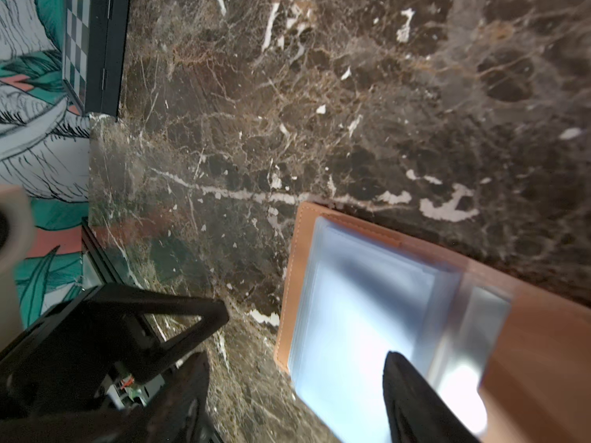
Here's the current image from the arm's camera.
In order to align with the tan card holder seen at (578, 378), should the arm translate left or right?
right
